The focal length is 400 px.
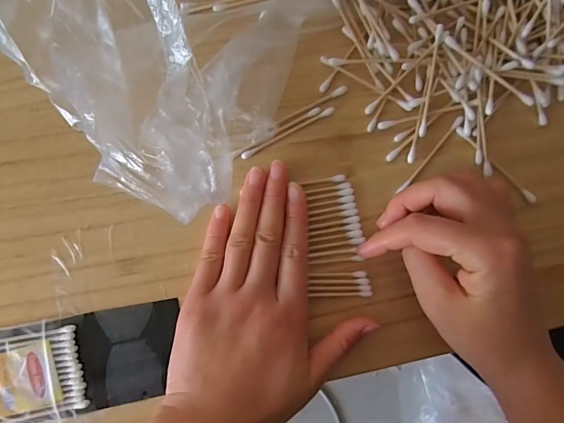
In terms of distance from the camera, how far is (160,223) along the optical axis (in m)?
0.27

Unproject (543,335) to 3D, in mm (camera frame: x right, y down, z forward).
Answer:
(150, 71, 231)

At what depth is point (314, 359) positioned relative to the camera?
246mm

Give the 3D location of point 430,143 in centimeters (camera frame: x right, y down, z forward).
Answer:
(10.2, -4.7, 27.5)

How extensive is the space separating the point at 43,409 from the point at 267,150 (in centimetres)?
22.2

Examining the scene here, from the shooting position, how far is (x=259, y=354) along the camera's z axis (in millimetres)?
233

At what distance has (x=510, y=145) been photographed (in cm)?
27.8

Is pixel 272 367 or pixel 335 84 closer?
pixel 272 367

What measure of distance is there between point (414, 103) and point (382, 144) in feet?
0.11

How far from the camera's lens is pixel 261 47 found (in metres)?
0.25

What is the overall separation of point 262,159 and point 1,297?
196mm

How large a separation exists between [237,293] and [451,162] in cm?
16.9

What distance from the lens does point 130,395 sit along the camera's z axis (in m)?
0.26

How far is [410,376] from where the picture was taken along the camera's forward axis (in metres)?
0.66

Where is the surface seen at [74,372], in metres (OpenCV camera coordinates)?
(-0.134, 0.104, 0.256)

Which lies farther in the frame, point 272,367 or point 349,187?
point 349,187

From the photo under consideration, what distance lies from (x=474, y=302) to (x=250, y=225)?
5.29 inches

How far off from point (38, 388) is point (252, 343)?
0.474 feet

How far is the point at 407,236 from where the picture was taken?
23.1 centimetres

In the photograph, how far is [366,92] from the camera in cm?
27.7

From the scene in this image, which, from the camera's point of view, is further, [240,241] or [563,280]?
[563,280]
